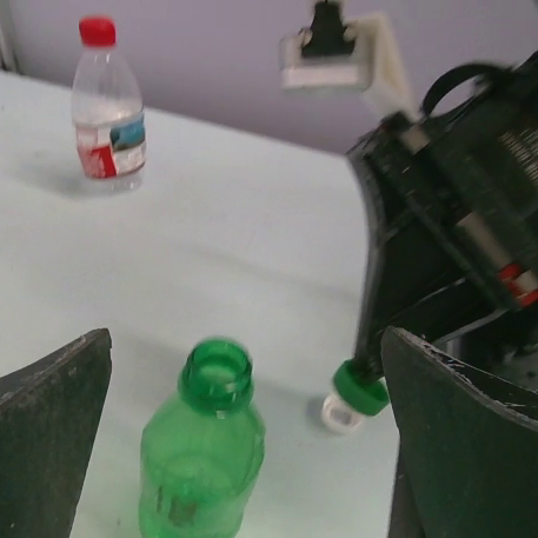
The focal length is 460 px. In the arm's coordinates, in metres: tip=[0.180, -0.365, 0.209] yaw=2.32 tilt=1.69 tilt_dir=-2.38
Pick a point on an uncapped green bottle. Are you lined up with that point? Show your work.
Uncapped green bottle: pixel (201, 470)
Where the gripper would land if it went straight down: (232, 455)
Error right in the image ≈ -0.014 m
Error up in the image ≈ -0.006 m
Image right, in the arm's axes = (cos(yaw), sin(yaw)) = (cos(2.32), sin(2.32)) = (-0.681, 0.732)
Image up, in the arm's axes = (-sin(yaw), cos(yaw)) = (-0.732, -0.681)
Move = error right × image right + error up × image up = -0.014 × (-0.681, 0.732) + (-0.006) × (-0.732, -0.681) = (0.014, -0.006) m
Goal = tip + move = (0.180, -0.365) + (0.014, -0.006) = (0.194, -0.371) m
Distance to move = √(0.014² + (-0.006)²) = 0.015 m
Lined up (within 0.02 m)? 0.015 < 0.02, so yes
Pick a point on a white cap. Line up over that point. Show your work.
White cap: pixel (338, 413)
Where the gripper would land if it went straight down: (232, 455)
Error right in the image ≈ 0.084 m
Error up in the image ≈ 0.090 m
Image right, in the arm's axes = (cos(yaw), sin(yaw)) = (cos(2.32), sin(2.32)) = (-0.681, 0.732)
Image up, in the arm's axes = (-sin(yaw), cos(yaw)) = (-0.732, -0.681)
Move = error right × image right + error up × image up = 0.084 × (-0.681, 0.732) + 0.090 × (-0.732, -0.681) = (-0.123, 0.000) m
Goal = tip + move = (0.180, -0.365) + (-0.123, 0.000) = (0.057, -0.365) m
Distance to move = √((-0.123)² + 0.000²) = 0.123 m
Lined up before the move (within 0.02 m)? 0.123 ≥ 0.02, so no
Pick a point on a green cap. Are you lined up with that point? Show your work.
Green cap: pixel (360, 386)
Where the gripper would land if it went straight down: (232, 455)
Error right in the image ≈ 0.063 m
Error up in the image ≈ 0.036 m
Image right, in the arm's axes = (cos(yaw), sin(yaw)) = (cos(2.32), sin(2.32)) = (-0.681, 0.732)
Image up, in the arm's axes = (-sin(yaw), cos(yaw)) = (-0.732, -0.681)
Move = error right × image right + error up × image up = 0.063 × (-0.681, 0.732) + 0.036 × (-0.732, -0.681) = (-0.069, 0.022) m
Goal = tip + move = (0.180, -0.365) + (-0.069, 0.022) = (0.111, -0.343) m
Distance to move = √((-0.069)² + 0.022²) = 0.072 m
Lined up (within 0.02 m)? 0.072 ≥ 0.02, so no
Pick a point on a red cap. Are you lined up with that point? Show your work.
Red cap: pixel (97, 30)
Where the gripper would land if it went straight down: (232, 455)
Error right in the image ≈ -0.135 m
Error up in the image ≈ 0.356 m
Image right, in the arm's axes = (cos(yaw), sin(yaw)) = (cos(2.32), sin(2.32)) = (-0.681, 0.732)
Image up, in the arm's axes = (-sin(yaw), cos(yaw)) = (-0.732, -0.681)
Move = error right × image right + error up × image up = -0.135 × (-0.681, 0.732) + 0.356 × (-0.732, -0.681) = (-0.169, -0.341) m
Goal = tip + move = (0.180, -0.365) + (-0.169, -0.341) = (0.011, -0.706) m
Distance to move = √((-0.169)² + (-0.341)²) = 0.381 m
Lined up (within 0.02 m)? 0.381 ≥ 0.02, so no
